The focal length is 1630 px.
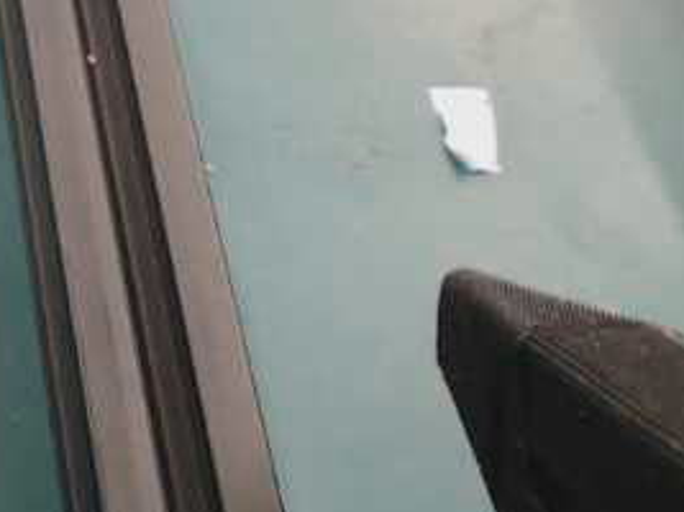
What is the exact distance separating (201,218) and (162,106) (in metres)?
0.018

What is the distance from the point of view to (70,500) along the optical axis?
6.99 inches

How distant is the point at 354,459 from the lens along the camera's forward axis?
221 millimetres

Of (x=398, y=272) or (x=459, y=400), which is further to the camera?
(x=398, y=272)

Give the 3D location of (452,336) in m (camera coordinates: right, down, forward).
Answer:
(0.011, 0.008, 0.164)

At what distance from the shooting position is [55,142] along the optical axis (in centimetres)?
19.3

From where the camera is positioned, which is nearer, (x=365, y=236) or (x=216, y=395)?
(x=216, y=395)

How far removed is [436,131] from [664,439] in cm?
15.5

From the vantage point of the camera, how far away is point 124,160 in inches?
7.76

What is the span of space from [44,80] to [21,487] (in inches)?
2.02

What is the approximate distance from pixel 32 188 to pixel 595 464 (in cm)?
9.8

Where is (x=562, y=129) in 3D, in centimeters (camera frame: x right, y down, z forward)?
(3.6, -2.1, 27.2)

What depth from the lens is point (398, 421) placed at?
0.227 metres

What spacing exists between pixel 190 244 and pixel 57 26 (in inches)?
1.49

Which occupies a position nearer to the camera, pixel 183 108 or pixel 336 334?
pixel 183 108

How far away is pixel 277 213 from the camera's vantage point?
244 millimetres

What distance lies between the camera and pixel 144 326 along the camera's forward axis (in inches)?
7.19

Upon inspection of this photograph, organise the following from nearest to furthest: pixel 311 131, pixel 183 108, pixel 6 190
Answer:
pixel 183 108 < pixel 6 190 < pixel 311 131

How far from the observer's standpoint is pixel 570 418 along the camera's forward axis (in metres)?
0.130

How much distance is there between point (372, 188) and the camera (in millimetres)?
252

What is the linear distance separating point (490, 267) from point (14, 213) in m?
0.072

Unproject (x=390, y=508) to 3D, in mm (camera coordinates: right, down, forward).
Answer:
(6, 33, 218)

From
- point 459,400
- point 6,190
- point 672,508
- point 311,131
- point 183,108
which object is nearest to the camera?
point 672,508
